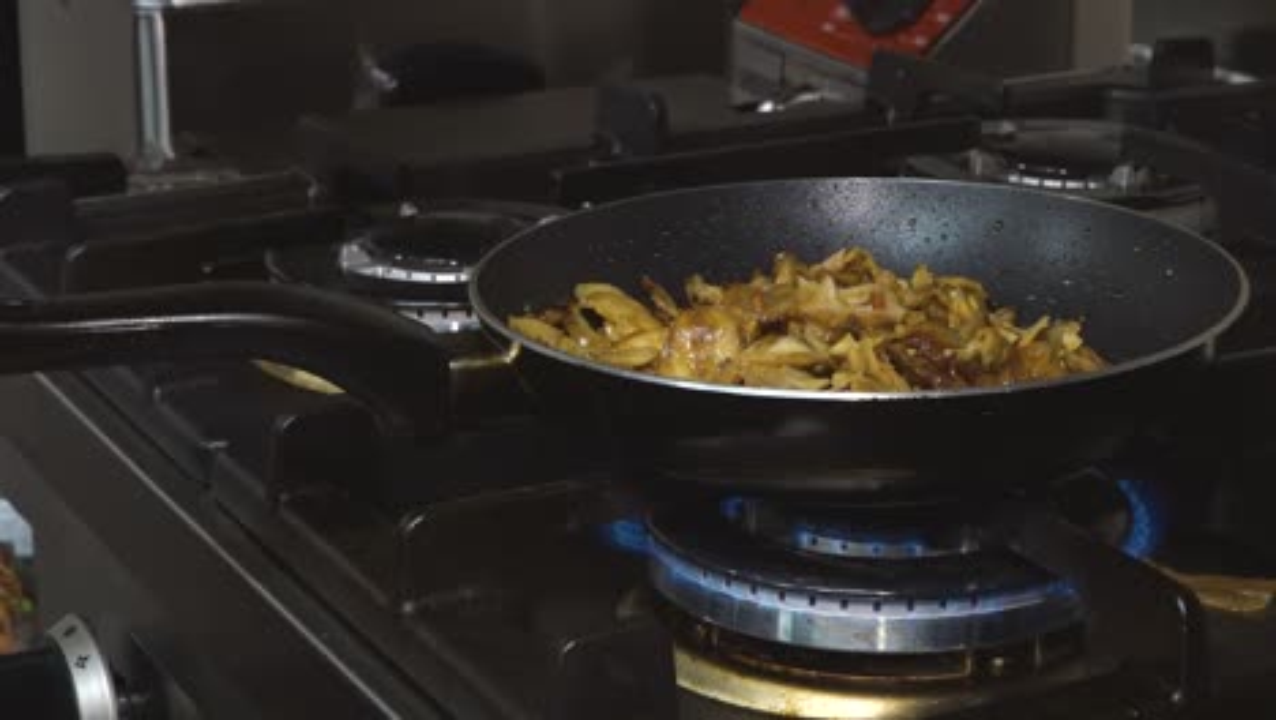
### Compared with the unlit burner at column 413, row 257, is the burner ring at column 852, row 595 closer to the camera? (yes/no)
Yes

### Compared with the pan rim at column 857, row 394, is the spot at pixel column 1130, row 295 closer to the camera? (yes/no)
No

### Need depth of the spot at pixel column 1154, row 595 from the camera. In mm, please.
1203 millimetres

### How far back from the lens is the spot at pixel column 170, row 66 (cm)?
214.3 centimetres

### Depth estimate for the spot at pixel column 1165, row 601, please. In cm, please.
119.8 centimetres

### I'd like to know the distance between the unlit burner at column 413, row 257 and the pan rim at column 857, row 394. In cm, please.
35.2 centimetres

